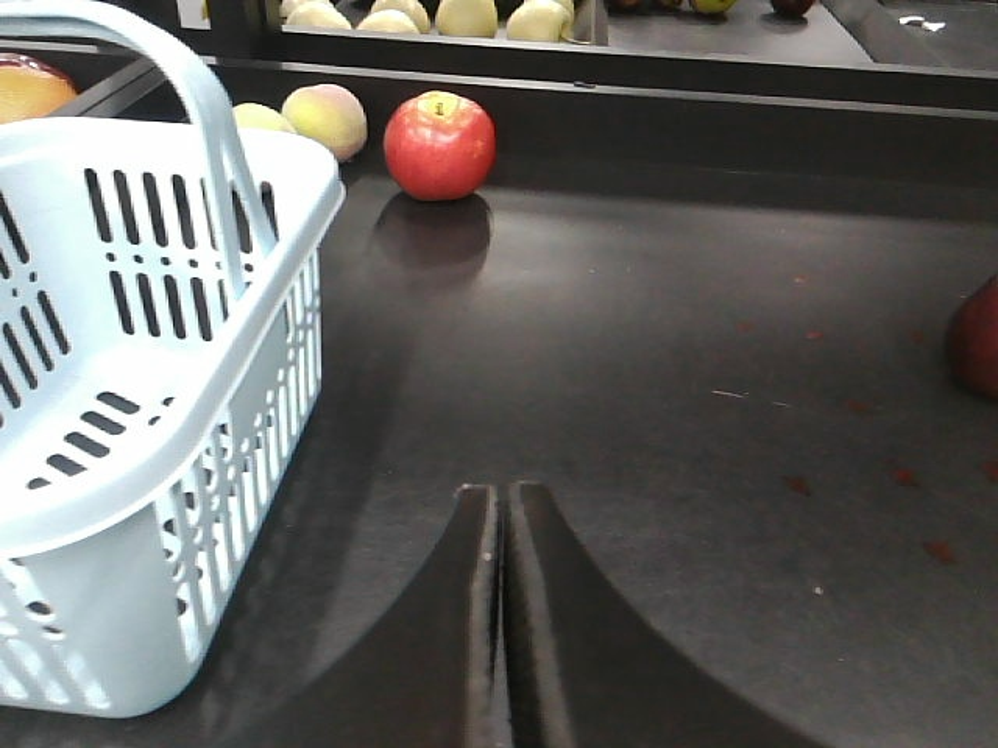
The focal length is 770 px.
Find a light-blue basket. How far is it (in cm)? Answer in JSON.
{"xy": [304, 218], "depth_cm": 35.5}
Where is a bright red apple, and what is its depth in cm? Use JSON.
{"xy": [440, 144], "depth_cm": 65.9}
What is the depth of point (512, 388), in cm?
49.8
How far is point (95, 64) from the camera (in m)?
0.82
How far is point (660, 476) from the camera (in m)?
0.44
